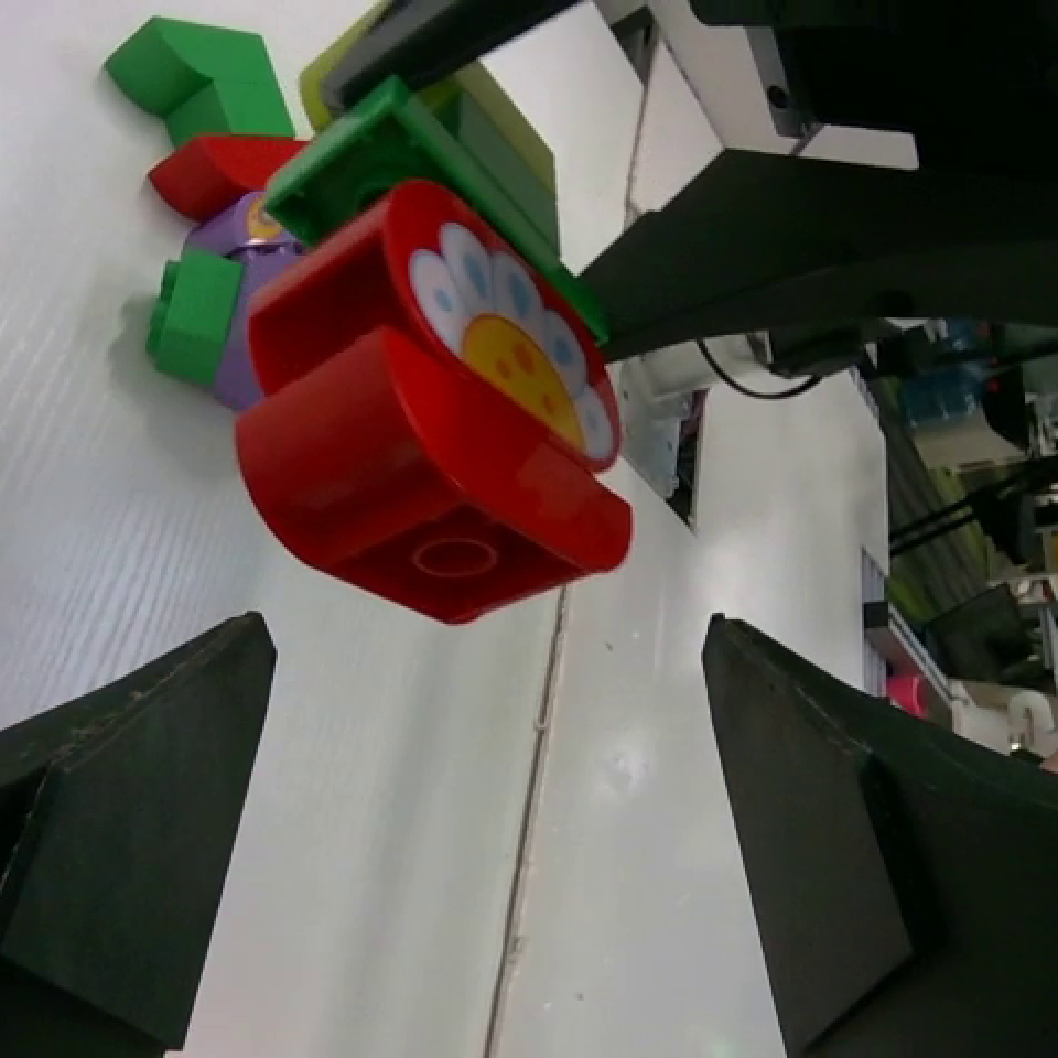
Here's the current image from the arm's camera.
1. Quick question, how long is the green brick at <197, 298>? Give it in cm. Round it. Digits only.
4
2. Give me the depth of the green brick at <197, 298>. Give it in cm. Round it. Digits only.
27
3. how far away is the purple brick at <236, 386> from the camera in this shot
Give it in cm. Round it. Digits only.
30
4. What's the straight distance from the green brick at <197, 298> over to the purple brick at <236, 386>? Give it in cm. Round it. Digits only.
4
